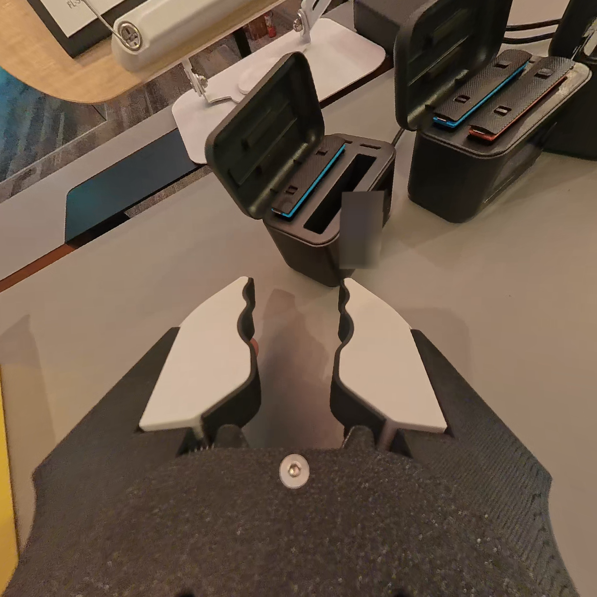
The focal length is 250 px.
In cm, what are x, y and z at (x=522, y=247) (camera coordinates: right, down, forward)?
(12.9, -2.9, 14.4)

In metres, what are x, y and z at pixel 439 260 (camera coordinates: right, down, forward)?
(0.087, -0.023, 0.154)

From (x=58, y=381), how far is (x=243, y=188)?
0.205 m

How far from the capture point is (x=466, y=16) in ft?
0.420

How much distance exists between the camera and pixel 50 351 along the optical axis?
206mm

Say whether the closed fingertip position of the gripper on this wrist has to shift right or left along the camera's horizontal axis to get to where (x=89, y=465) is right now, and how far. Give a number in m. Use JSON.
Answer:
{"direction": "left", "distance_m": 0.043}

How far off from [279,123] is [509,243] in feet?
0.487

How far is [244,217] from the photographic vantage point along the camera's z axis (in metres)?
0.213

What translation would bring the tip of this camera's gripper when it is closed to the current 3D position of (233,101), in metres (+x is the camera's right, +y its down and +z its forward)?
(-0.074, -0.217, 0.144)

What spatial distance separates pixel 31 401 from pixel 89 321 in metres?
0.068

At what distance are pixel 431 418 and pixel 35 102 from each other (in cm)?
444.6

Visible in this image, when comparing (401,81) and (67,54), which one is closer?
(401,81)

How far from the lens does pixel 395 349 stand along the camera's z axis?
83 millimetres

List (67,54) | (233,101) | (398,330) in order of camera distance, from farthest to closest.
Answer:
(233,101) → (67,54) → (398,330)

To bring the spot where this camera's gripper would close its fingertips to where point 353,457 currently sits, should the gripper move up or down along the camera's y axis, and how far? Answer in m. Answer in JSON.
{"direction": "down", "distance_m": 0.042}

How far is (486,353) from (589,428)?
0.044 meters

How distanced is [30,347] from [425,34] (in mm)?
348

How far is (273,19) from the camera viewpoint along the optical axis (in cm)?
197.9

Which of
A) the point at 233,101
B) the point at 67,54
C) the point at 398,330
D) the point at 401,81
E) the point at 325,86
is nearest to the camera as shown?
the point at 398,330

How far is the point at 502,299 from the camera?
0.136 m

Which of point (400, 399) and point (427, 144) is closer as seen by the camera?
point (400, 399)

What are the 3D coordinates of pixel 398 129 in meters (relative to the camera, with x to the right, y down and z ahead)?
(0.083, -0.140, 0.208)

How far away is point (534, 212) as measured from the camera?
151 millimetres

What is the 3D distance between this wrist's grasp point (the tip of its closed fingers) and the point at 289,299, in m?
0.029

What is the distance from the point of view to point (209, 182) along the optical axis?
0.244 metres

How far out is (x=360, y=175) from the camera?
0.146 metres

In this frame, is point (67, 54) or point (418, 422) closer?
point (418, 422)
